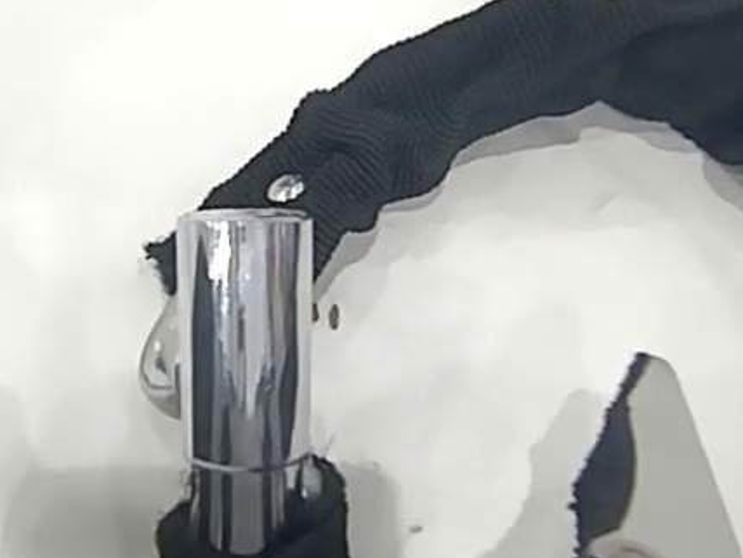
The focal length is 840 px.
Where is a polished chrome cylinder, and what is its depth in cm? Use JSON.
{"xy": [243, 265], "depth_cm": 11.0}
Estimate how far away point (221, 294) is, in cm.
11.0
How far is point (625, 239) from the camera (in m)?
0.15
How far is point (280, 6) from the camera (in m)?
0.17
